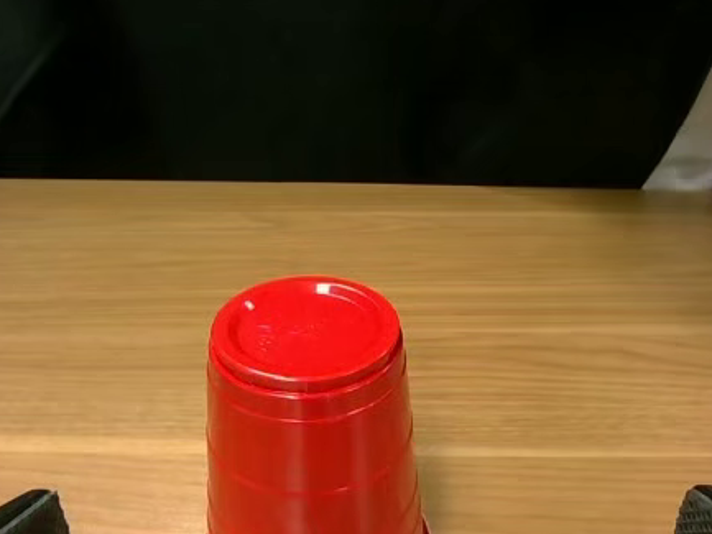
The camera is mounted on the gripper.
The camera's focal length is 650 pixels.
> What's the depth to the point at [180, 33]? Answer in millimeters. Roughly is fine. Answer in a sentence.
It's roughly 610 millimetres from the lens.
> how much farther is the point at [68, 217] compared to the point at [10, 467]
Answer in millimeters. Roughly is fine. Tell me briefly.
250 millimetres.
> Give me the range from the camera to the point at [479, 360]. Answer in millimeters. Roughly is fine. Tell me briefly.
Somewhere near 376 millimetres.
